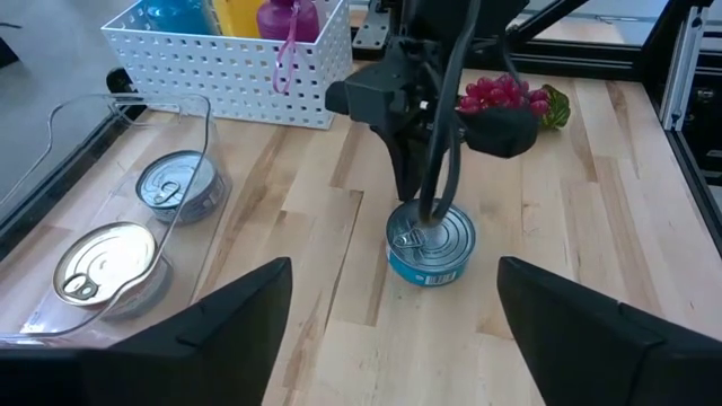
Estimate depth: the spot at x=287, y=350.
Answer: 31.5 cm or so.
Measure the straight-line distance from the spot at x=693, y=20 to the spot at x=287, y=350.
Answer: Close to 61.3 cm.
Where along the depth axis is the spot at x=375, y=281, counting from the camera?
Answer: 35.3 cm, roughly.
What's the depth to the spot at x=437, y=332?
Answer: Depth: 32.0 cm.
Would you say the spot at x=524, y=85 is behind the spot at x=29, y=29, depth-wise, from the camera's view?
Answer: nope
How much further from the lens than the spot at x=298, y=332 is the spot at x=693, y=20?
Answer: Roughly 12.9 cm farther from the camera.
